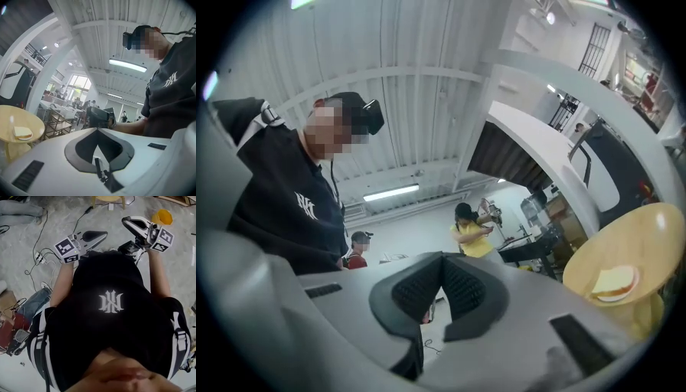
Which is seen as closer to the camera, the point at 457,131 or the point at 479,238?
the point at 479,238

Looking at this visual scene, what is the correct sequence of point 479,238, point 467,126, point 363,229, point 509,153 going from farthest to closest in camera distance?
point 363,229 → point 509,153 → point 467,126 → point 479,238

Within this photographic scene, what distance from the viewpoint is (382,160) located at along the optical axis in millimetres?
1673

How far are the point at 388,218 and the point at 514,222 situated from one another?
362.8 cm

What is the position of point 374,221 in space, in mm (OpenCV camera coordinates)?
(-1687, 646, 2653)

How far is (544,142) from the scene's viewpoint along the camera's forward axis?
118.1cm

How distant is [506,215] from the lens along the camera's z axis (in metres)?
3.337

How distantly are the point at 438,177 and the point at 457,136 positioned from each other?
101.7 centimetres

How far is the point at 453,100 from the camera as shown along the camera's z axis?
4.164 feet

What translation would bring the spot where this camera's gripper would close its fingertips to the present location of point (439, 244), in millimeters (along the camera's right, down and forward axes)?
(-50, 1136, 2614)

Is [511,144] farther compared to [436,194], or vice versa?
[436,194]

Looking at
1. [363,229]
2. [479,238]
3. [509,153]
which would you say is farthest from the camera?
[363,229]

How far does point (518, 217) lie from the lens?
3.365m

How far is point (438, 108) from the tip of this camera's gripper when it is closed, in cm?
170.2

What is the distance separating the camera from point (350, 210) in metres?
2.150

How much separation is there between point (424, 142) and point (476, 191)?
2.540 meters

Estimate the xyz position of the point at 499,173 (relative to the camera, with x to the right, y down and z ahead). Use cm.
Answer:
(125.4, -49.9, 241.6)

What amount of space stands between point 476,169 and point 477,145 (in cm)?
59.1

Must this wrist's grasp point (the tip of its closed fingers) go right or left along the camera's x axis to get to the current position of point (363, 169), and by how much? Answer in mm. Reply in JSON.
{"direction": "left", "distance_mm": 1262}

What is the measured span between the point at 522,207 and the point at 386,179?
2.564 m

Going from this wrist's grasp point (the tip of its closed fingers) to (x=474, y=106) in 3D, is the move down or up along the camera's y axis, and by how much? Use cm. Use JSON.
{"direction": "up", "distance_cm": 123.8}

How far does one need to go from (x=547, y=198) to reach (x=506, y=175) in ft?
3.710

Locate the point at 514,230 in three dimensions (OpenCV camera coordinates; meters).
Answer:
(2.146, 1.045, 3.090)

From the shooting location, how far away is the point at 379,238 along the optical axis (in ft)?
8.597

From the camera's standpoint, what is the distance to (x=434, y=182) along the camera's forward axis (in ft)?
8.581

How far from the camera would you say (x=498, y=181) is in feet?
11.279

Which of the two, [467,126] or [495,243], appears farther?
[495,243]
